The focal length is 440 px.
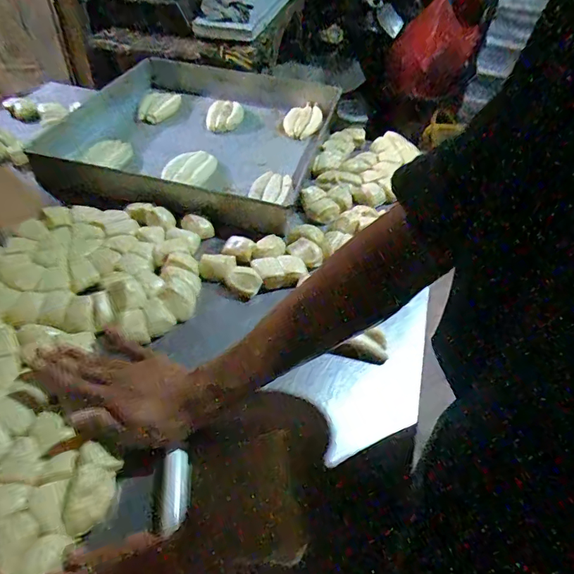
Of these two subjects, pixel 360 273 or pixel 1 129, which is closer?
pixel 360 273

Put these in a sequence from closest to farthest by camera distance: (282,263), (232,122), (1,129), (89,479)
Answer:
(89,479) < (282,263) < (1,129) < (232,122)

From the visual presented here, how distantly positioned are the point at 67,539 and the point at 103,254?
1.156 feet

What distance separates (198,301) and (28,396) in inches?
8.42

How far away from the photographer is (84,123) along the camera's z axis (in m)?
0.880

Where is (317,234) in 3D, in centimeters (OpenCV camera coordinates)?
(4.5, -7.8, 66.7)

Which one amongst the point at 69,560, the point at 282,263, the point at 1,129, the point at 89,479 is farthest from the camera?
the point at 1,129

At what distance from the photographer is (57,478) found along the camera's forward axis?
0.396 meters

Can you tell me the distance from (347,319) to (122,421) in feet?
0.750

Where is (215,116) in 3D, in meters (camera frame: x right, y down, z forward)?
(-0.147, -0.349, 0.912)

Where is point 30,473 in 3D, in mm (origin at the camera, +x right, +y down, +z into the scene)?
(-238, 173, 398)

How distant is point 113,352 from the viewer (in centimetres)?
48.6

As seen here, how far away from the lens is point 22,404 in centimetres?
44.1

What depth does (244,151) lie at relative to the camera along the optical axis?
2.890 feet

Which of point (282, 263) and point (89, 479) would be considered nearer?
point (89, 479)

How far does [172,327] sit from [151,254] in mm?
122

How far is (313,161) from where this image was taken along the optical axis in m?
0.806

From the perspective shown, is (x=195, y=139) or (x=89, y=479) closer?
(x=89, y=479)

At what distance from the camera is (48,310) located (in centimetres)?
52.8

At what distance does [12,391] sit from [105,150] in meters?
0.494

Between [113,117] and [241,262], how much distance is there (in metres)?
0.522

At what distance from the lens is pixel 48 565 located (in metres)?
0.350

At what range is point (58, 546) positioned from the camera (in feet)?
1.171
